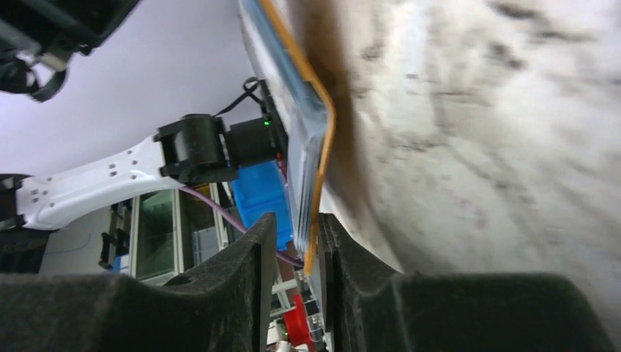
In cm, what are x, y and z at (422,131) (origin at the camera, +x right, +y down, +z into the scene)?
(2.9, -1.2, 8.5)

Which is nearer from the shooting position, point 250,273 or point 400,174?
point 250,273

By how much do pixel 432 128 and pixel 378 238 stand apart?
79 mm

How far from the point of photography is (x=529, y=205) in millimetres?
56

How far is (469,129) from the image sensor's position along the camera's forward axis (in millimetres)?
66

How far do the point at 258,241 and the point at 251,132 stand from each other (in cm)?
33.8

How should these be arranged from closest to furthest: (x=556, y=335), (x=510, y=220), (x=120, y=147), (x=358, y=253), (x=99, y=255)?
(x=556, y=335)
(x=510, y=220)
(x=358, y=253)
(x=120, y=147)
(x=99, y=255)

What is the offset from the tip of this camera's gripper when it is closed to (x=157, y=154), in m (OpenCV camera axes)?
(-0.186, -0.048, 0.243)

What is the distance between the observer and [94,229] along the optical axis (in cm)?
285.7

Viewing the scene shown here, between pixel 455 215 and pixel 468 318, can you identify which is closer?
pixel 468 318

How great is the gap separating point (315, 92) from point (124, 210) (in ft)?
10.714

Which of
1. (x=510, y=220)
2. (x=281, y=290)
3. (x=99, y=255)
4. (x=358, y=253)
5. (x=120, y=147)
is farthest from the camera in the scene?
(x=99, y=255)

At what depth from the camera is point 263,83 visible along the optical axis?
0.474m

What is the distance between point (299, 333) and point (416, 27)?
1114 mm

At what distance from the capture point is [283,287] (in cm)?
230.4

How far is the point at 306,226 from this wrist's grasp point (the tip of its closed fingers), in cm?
0.6

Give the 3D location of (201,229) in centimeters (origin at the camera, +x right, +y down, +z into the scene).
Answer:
(-91.3, 42.4, 260.1)

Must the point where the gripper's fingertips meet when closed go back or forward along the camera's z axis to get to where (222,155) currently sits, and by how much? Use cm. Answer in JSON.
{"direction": "forward", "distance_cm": 25.8}

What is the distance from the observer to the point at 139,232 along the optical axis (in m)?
2.738

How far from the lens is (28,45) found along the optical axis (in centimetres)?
14.2

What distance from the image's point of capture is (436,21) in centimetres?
6.7

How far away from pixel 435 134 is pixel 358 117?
5.3 centimetres

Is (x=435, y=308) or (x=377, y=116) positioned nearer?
(x=435, y=308)

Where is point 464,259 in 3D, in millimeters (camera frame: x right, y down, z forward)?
(39, 21, 81)

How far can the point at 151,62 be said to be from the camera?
609mm

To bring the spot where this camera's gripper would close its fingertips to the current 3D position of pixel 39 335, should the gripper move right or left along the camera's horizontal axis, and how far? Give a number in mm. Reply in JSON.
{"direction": "left", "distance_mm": 19}

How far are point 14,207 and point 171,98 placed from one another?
0.361m
